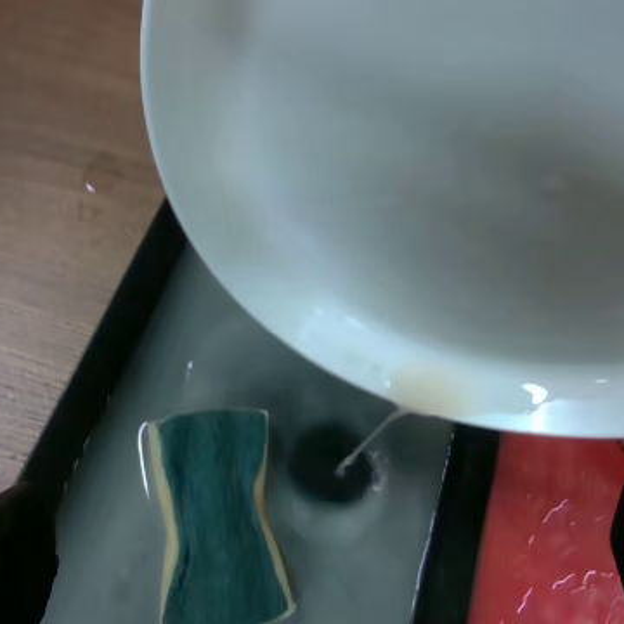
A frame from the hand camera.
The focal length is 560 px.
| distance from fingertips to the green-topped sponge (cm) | 15 |
